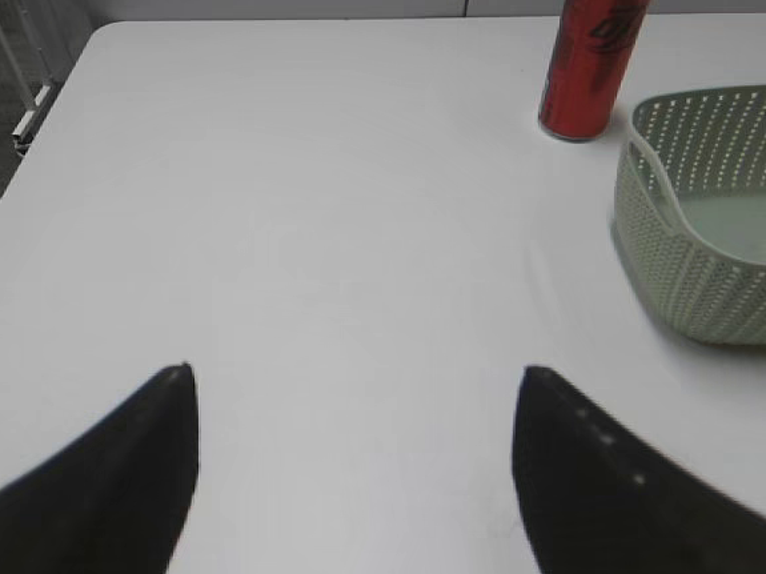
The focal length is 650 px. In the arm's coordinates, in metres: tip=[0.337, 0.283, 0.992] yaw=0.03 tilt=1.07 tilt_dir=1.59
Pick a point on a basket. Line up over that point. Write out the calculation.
Basket: pixel (690, 187)
Spot straight below the gripper: below the image
Error right in the image ≈ 0.250 m
Error up in the image ≈ 0.291 m
Image right, in the arm's axes = (cos(yaw), sin(yaw)) = (cos(0.03), sin(0.03)) = (1.000, 0.030)
Image up, in the arm's axes = (-sin(yaw), cos(yaw)) = (-0.030, 1.000)
Move = error right × image right + error up × image up = 0.250 × (1.000, 0.030) + 0.291 × (-0.030, 1.000) = (0.241, 0.298) m
New position = tip + move = (0.337, 0.283) + (0.241, 0.298) = (0.578, 0.581) m
Distance to move = √(0.241² + 0.298²) = 0.383 m
Already lined up (within 0.02 m)? 0.383 ≥ 0.02, so no
